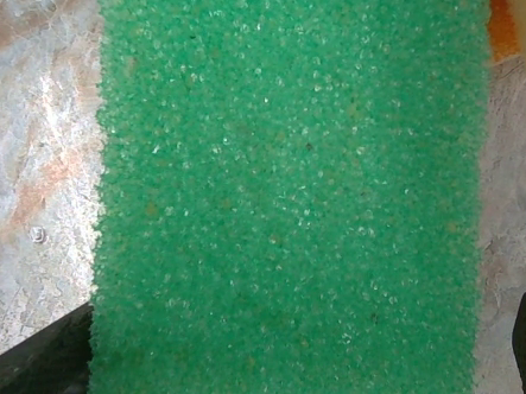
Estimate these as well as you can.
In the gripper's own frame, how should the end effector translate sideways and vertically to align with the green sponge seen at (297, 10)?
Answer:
Left by 0.4 centimetres / up by 6.0 centimetres.
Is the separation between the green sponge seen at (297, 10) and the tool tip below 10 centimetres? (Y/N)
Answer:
Y.
